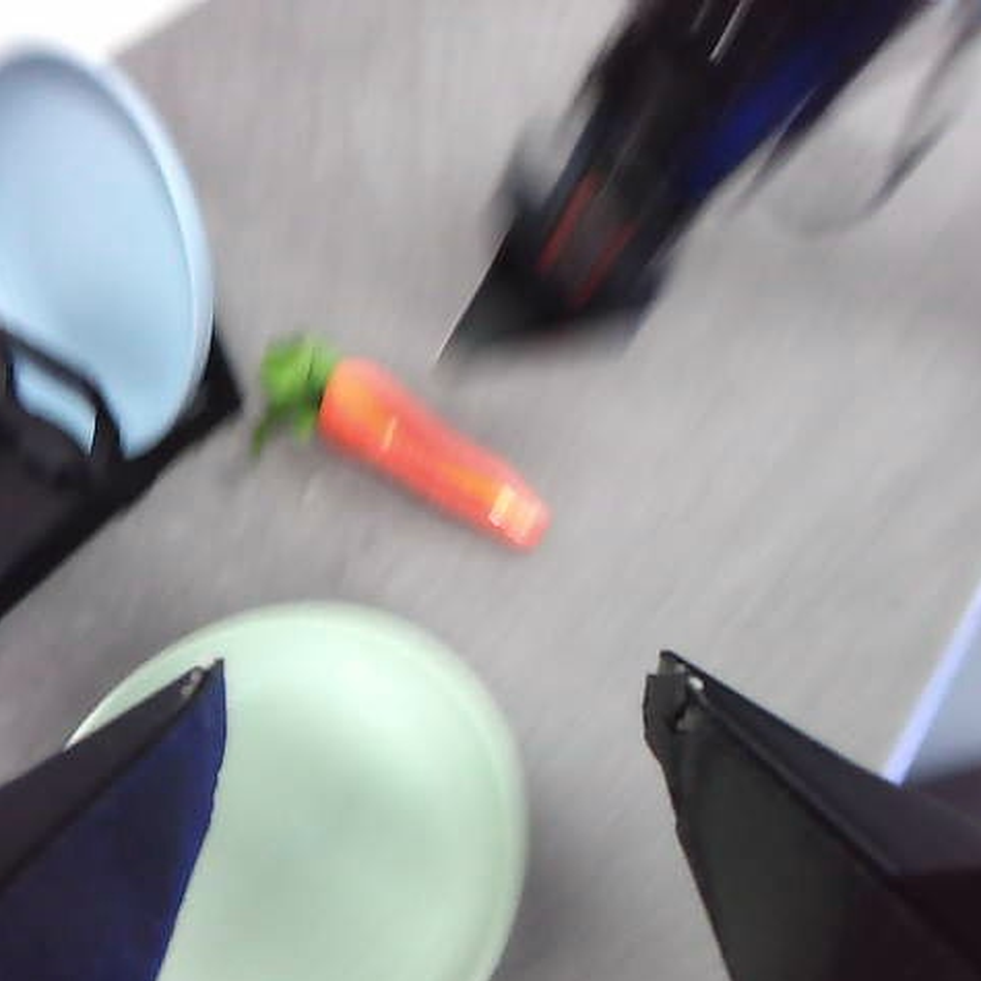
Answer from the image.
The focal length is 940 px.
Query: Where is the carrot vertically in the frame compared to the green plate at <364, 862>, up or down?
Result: up
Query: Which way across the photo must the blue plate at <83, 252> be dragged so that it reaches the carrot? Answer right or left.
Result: right
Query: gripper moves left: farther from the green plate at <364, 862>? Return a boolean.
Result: false
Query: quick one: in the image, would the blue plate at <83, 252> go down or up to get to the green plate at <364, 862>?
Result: down
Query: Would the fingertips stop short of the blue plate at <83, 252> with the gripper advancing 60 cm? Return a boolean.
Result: false
